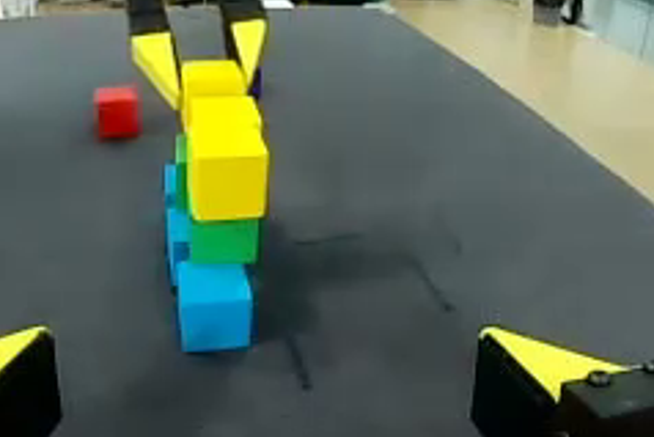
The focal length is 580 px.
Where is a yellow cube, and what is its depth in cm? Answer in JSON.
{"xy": [229, 155], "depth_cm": 22.6}
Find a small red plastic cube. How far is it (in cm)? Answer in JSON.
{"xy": [114, 105], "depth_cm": 41.9}
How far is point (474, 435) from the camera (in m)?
0.204
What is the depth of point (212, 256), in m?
0.253
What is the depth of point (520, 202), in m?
0.372
